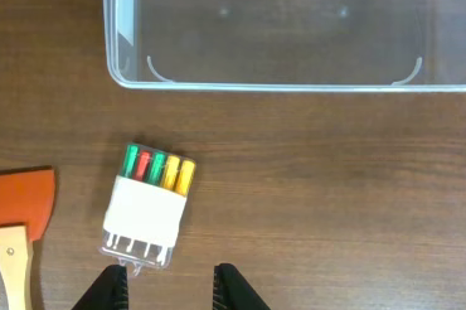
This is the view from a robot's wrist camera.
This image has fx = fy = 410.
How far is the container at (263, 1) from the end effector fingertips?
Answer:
378 millimeters
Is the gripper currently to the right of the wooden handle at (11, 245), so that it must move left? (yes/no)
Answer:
yes
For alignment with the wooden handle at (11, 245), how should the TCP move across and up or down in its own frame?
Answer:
161 millimeters to the left / 200 millimeters down
